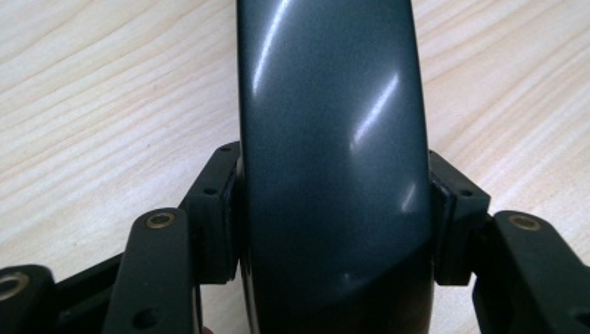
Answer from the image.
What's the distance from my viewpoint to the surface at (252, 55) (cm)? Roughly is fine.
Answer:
8
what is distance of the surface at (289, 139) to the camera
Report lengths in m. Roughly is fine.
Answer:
0.07
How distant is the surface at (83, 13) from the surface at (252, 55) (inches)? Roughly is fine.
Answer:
5
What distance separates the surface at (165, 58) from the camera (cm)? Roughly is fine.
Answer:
15
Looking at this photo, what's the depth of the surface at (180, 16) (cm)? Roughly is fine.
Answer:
15
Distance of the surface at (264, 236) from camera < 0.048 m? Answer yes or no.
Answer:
no
